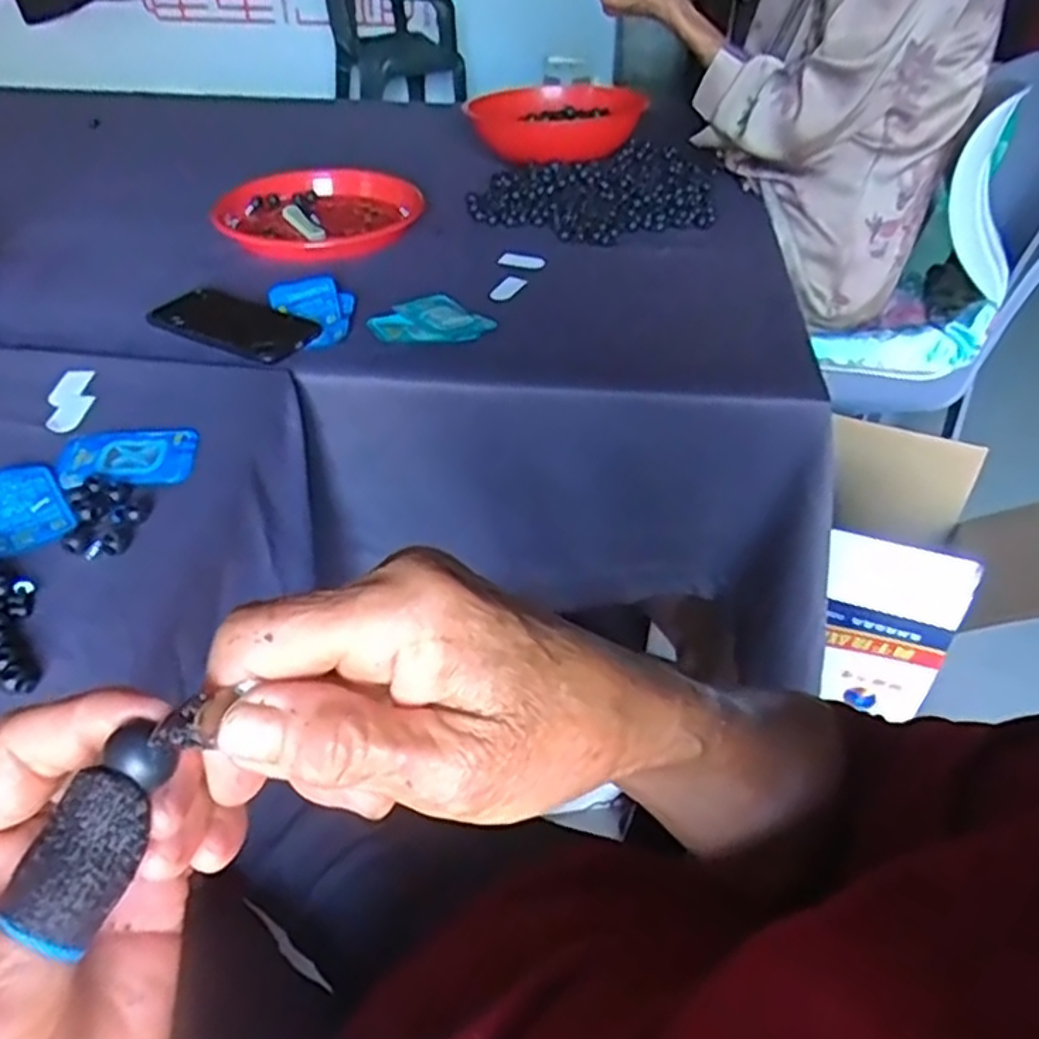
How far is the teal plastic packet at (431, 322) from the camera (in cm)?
80.3
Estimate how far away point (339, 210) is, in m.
0.97
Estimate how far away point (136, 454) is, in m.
0.62
